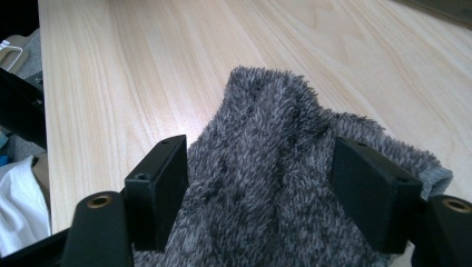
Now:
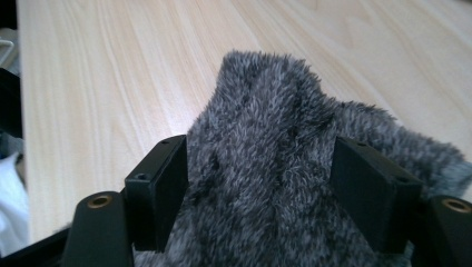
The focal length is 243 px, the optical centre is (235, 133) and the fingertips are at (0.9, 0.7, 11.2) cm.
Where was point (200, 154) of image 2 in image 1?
[210, 158]
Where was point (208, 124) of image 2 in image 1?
[216, 131]
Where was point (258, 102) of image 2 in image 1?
[262, 113]
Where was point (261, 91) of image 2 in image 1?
[264, 103]
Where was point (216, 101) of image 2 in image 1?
[224, 111]
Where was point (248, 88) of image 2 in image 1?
[253, 100]
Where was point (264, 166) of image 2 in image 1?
[267, 170]
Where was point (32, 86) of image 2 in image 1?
[54, 94]
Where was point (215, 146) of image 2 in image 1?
[223, 151]
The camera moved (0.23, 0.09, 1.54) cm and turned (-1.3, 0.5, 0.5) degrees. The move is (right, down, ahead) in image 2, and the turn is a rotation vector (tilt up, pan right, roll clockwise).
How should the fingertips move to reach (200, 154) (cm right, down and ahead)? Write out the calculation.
Match in image 1: (210, 158)
Lens distortion: small
With the camera's turn undone = (210, 158) rotated by (1.3, -0.5, -0.5) degrees = (208, 153)
Parallax in x = 208 - 200 = 8 px, too small to triangulate
Estimated depth ≈ 11.1 cm
Right of the camera = (x - centre x) · depth / focal length = (200 - 235) · 11.1 / 243 = -1.6 cm
Down from the camera = (y - centre y) · depth / focal length = (154 - 133) · 11.1 / 243 = 1.0 cm
From the fingertips = (right, down, depth) - fingertips = (-1.6, 1.0, 11.1) - (0.9, 0.7, 11.2) = (-2.5, 0.3, -0.1) cm
If I closed now, would that point be between the fingertips? maybe
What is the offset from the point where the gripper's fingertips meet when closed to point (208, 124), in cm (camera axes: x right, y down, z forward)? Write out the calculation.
Match in image 1: (216, 131)
Lens distortion: small
With the camera's turn undone = (216, 131) rotated by (1.3, -0.5, -0.5) degrees = (214, 126)
Parallax in x = 214 - 208 = 6 px, too small to triangulate
Estimated depth ≈ 13.9 cm
Right of the camera = (x - centre x) · depth / focal length = (208 - 235) · 13.9 / 243 = -1.5 cm
Down from the camera = (y - centre y) · depth / focal length = (124 - 133) · 13.9 / 243 = -0.5 cm
From the fingertips = (right, down, depth) - fingertips = (-1.5, -0.5, 13.9) - (0.9, 0.7, 11.2) = (-2.4, -1.2, 2.7) cm
If I closed now, would that point be between the fingertips? no
